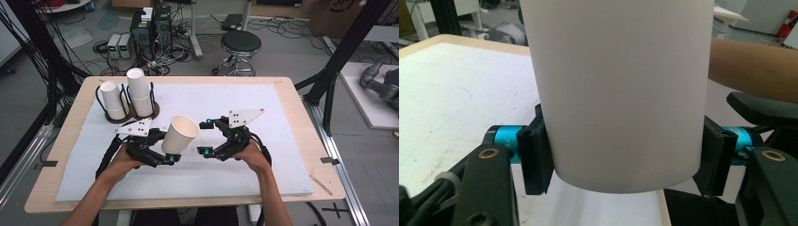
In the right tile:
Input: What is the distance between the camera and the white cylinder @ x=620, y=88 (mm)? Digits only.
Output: 59
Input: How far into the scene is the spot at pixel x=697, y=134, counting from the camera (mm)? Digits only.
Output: 73
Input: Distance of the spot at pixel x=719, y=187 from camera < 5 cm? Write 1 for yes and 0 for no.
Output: 0
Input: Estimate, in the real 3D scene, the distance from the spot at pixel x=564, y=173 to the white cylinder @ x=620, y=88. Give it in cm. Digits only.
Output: 4.0
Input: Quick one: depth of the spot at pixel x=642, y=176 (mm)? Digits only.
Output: 68
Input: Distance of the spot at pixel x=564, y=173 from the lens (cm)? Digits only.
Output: 7.7
